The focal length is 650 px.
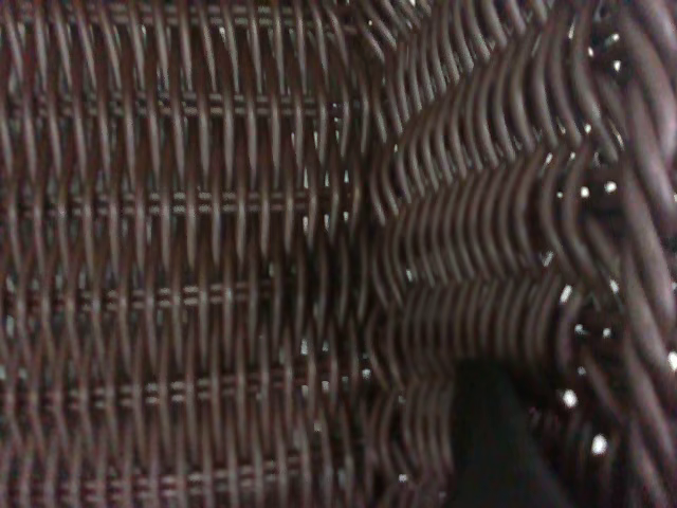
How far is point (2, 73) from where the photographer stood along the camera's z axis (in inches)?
7.22

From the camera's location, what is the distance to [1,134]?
7.20 inches

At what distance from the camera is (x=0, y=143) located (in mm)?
183
